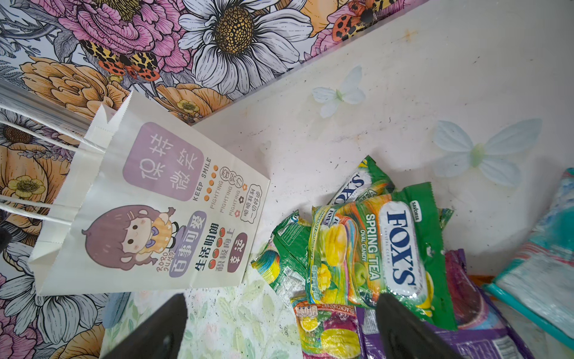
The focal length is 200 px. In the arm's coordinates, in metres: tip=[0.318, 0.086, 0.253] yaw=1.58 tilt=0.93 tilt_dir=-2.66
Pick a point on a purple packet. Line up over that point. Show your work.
Purple packet: at (485, 338)
Spot straight below the gripper: (359, 280)
Error right in the image: about 0.102 m
Error up in the image: about -0.040 m
Image right, in the arm's axes = (cos(yaw), sin(yaw)) = (cos(1.58), sin(1.58)) = (-0.009, 1.000)
Image up, in the arm's axes = (-sin(yaw), cos(yaw)) = (-1.000, -0.009)
Move = error right * image right + error up * image up = 0.102 * (-0.009, 1.000) + (-0.040) * (-1.000, -0.009) = (0.039, 0.102) m
New position = tip + move = (0.318, 0.086) + (0.039, 0.102) = (0.357, 0.188) m
Length of the move = sqrt(0.039^2 + 0.102^2) = 0.109 m
Already lined up (within 0.02 m)? 0.109 >= 0.02, so no
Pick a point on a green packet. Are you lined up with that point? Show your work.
Green packet: at (375, 240)
Spot straight below the gripper: (359, 280)
Error right in the image: about 0.022 m
Error up in the image: about 0.042 m
Image right, in the arm's axes = (cos(yaw), sin(yaw)) = (cos(1.58), sin(1.58)) = (-0.009, 1.000)
Image up, in the arm's axes = (-sin(yaw), cos(yaw)) = (-1.000, -0.009)
Move = error right * image right + error up * image up = 0.022 * (-0.009, 1.000) + 0.042 * (-1.000, -0.009) = (-0.042, 0.022) m
New position = tip + move = (0.318, 0.086) + (-0.042, 0.022) = (0.276, 0.108) m
Length of the move = sqrt((-0.042)^2 + 0.022^2) = 0.047 m
Lined up (within 0.02 m)? 0.047 >= 0.02, so no
